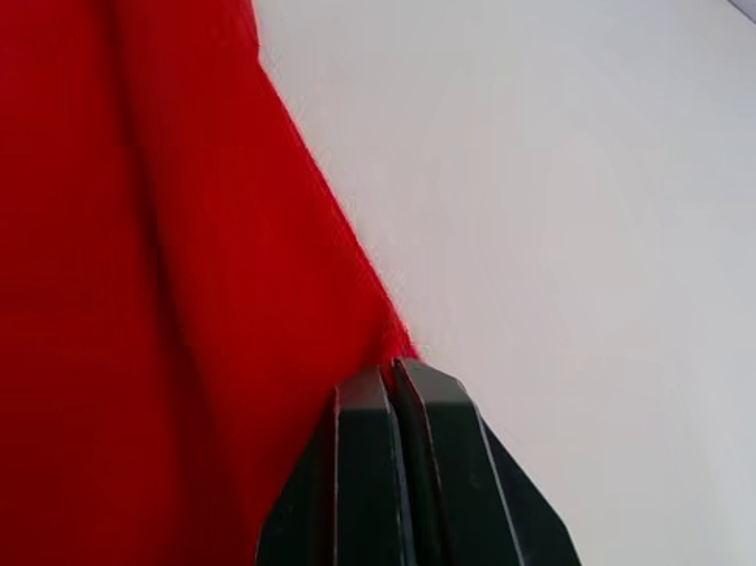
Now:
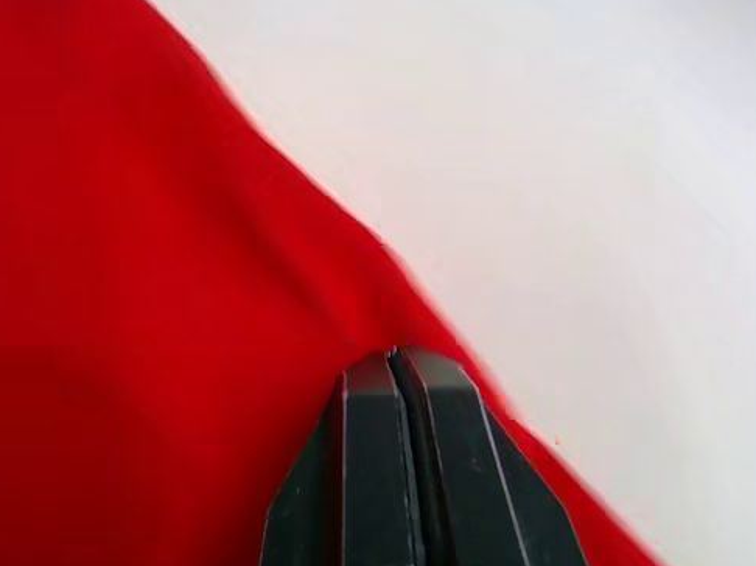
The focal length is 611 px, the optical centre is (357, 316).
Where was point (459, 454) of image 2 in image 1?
on the gripper
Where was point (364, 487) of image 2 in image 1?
on the gripper
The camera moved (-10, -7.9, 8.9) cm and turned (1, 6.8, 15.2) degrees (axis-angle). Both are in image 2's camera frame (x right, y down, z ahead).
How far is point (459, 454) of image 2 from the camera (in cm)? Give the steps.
Match in image 1: it moves with the camera, so can't triangulate
Estimated depth ≈ 6.3 cm
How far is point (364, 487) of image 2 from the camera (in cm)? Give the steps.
Match in image 1: it moves with the camera, so can't triangulate
Estimated depth ≈ 6.1 cm
